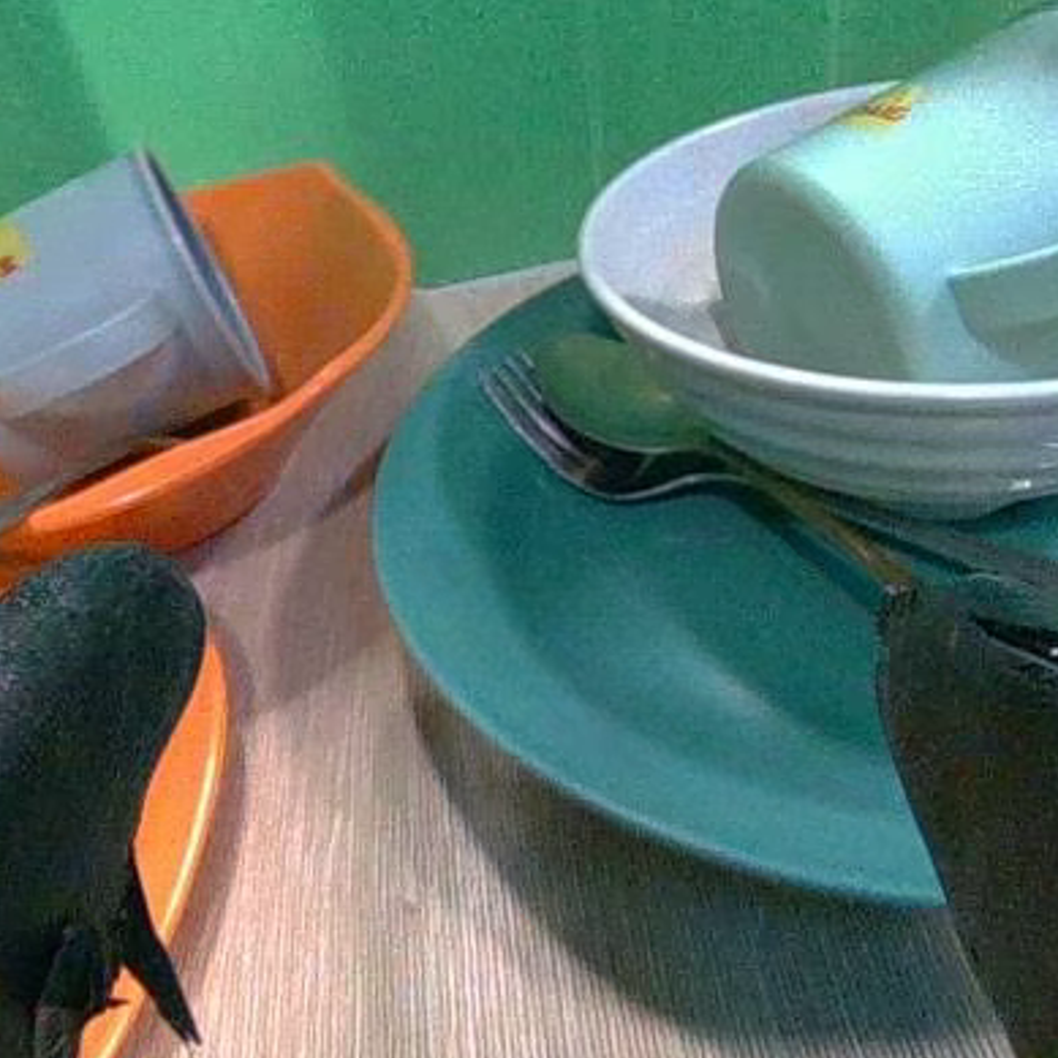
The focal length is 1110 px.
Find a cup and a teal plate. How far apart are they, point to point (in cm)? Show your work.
Cup: pixel (80, 327), depth ≈ 27.9 cm
Teal plate: pixel (664, 654), depth ≈ 23.1 cm
Gap in the image plane ≈ 15.8 cm
Depth gap = 27.9 − 23.1 = 4.8 cm
Straight-line distance = √(gap in the image plane² + depth gap²) = √(15.8² + 4.8²) = 16.5 cm
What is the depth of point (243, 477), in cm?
26.6
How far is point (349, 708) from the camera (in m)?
0.25
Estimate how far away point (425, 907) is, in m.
0.20
